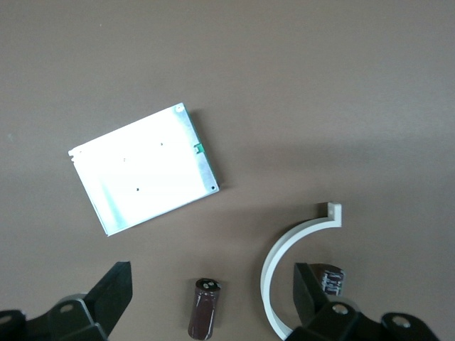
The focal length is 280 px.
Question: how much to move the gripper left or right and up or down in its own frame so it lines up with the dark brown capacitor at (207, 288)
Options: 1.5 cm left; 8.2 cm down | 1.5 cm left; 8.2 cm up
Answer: 1.5 cm left; 8.2 cm down

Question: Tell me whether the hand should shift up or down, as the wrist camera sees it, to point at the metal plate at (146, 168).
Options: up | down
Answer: up

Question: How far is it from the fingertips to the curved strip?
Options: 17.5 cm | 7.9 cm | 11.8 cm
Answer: 17.5 cm

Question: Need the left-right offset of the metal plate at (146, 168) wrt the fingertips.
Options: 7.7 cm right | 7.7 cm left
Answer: 7.7 cm left

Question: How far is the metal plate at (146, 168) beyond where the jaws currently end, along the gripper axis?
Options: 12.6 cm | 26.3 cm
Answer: 12.6 cm

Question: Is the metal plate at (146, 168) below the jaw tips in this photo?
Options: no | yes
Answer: no

